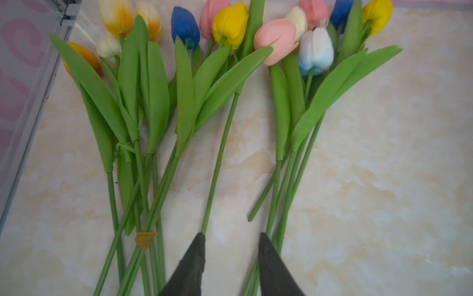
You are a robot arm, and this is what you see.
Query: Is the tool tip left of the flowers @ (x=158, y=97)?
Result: Nope
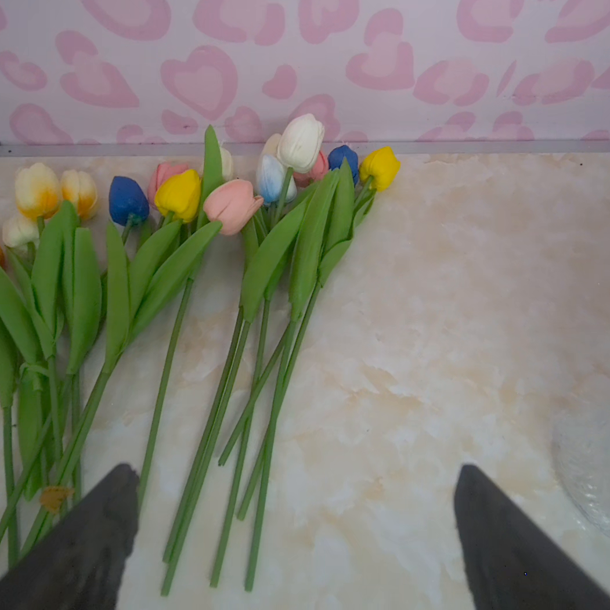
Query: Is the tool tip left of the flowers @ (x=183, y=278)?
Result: Nope
